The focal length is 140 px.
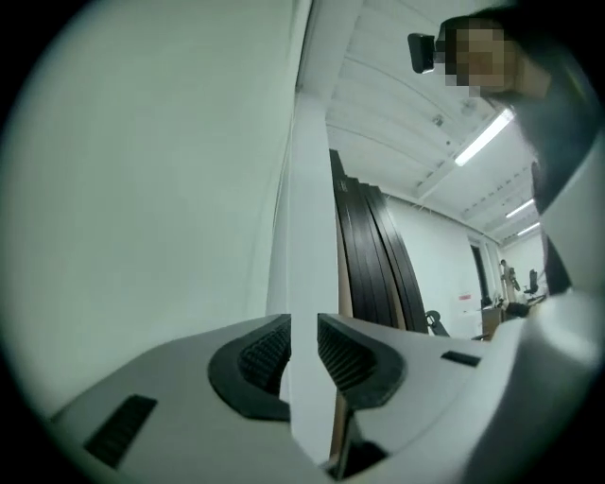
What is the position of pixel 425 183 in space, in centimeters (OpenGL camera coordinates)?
(198.9, 95.7, -180.5)

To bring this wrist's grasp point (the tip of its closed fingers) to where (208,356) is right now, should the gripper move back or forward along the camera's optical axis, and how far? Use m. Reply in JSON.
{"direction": "back", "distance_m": 0.066}

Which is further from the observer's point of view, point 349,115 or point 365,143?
point 365,143

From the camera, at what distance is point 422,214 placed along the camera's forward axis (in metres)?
2.186

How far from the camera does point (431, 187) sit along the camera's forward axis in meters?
1.713

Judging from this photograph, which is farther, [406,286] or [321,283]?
[406,286]

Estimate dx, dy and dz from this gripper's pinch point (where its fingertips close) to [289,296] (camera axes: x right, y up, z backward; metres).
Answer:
(-0.036, -0.053, -0.159)

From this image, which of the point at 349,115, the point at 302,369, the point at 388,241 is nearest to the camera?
the point at 302,369

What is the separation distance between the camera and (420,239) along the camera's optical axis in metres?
1.933

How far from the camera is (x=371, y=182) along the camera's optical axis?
80.67 inches

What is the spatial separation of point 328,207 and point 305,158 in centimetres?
21.1

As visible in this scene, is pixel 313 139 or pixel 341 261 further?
pixel 313 139

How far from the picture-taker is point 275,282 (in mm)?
274

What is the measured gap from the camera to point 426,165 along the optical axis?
1.575m

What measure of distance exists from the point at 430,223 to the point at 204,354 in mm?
3227

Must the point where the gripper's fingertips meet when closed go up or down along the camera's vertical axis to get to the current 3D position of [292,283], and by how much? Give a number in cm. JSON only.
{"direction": "down", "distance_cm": 2.9}

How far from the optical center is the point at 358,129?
1.342 m

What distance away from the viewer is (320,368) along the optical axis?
22.2 cm

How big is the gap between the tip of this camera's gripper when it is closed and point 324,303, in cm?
18.4

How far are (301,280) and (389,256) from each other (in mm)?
472

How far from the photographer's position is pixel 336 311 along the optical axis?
0.272m

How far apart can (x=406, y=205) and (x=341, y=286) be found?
2622mm

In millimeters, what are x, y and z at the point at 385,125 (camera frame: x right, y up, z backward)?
(940, 1358, -1235)

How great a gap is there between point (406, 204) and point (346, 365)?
2.874 meters

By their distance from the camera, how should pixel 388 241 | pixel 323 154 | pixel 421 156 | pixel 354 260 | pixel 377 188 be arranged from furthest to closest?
pixel 421 156, pixel 377 188, pixel 388 241, pixel 323 154, pixel 354 260

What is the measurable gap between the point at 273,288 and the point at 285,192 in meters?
0.245

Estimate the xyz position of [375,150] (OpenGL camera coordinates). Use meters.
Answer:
(0.939, 1.201, -1.558)
